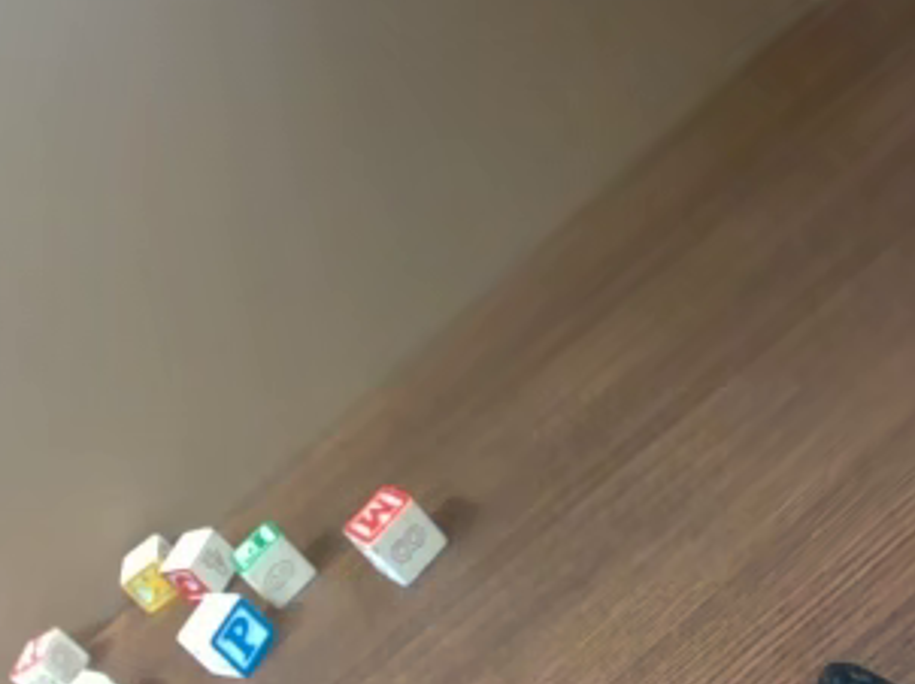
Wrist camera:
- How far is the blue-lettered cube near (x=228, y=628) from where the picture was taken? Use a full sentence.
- The camera sees the blue-lettered cube near (x=228, y=628) at a depth of 48.9 cm.
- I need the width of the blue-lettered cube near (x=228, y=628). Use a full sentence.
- Measured across, the blue-lettered cube near (x=228, y=628) comes to 4.1 cm.
